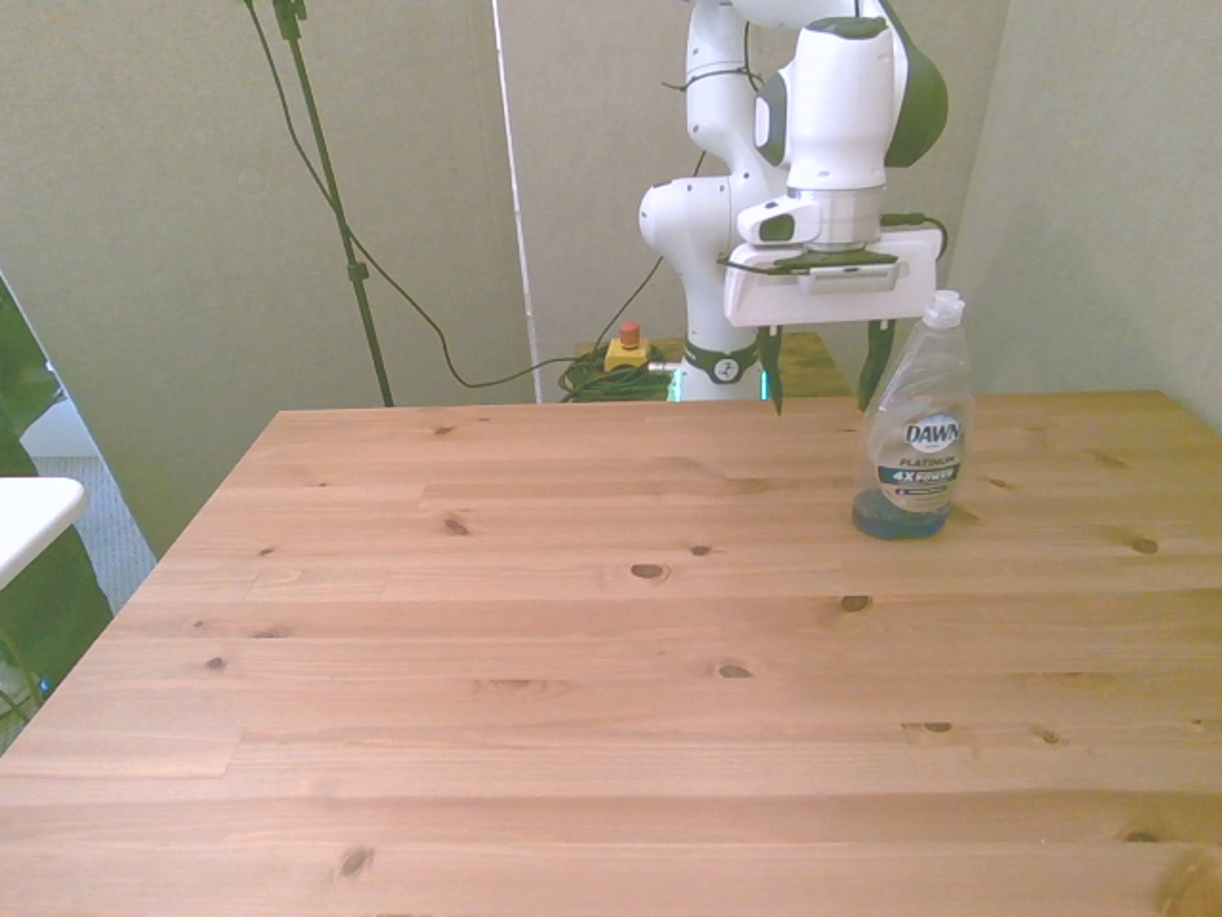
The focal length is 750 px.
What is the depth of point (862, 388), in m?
0.767
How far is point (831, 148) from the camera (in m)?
0.631
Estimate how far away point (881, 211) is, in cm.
66.8
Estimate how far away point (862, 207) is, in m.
0.650
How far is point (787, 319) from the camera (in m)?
0.722
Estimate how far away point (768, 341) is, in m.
0.739
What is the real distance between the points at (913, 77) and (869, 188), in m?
0.139
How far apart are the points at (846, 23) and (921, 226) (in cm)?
18.6
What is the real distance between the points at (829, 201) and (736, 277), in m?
0.103
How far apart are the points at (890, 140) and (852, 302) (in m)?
0.156
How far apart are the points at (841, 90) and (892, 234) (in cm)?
14.6
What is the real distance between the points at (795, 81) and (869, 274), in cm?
18.3
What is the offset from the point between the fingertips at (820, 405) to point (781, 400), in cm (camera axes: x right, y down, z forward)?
-4.3, -0.5, -1.4
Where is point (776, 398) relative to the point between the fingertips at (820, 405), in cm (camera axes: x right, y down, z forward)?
-4.9, -0.7, -1.4
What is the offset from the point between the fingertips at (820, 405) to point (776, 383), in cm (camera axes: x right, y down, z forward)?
-5.1, -2.2, -2.2
